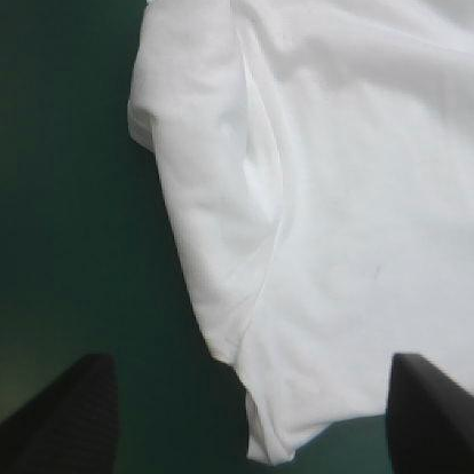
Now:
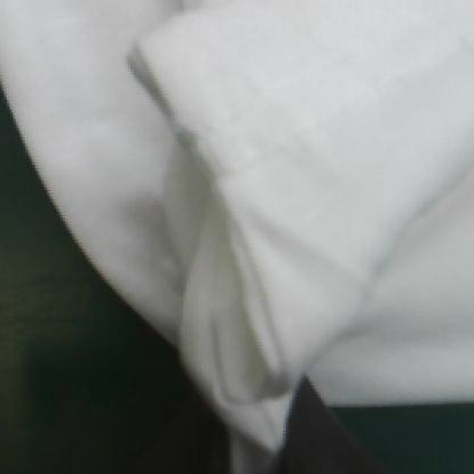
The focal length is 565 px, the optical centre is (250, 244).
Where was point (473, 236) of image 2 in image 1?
[406, 327]
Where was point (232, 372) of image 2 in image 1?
moved
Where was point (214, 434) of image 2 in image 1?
on the gripper
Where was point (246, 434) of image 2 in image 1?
moved
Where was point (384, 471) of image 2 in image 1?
on the gripper
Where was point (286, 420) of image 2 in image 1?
on the gripper
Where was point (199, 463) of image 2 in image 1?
on the gripper
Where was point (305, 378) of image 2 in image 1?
on the gripper
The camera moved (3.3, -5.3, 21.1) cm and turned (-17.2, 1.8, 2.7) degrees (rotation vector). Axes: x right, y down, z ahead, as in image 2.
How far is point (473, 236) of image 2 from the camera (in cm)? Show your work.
In image 1: (406, 327)
Lens distortion: small
Without the rotation = (406, 327) rotated by (17.2, -1.8, -2.7) degrees = (387, 149)
Shift in y = 149 - 236 = -87 px
Pixels from centre = 149 - 244 = -95 px
Depth = (focal length * move down - pixels from centre * move ahead) / shift = (565 * (-5.3) - (-95) * 21.1) / (-87) = (-2994.5 - (-2004.5)) / (-87) = -990 / (-87) = 11.4 cm
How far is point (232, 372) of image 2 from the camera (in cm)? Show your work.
In image 1: it moved, so can't triangulate
Depth by eye ≈ 10.4 cm
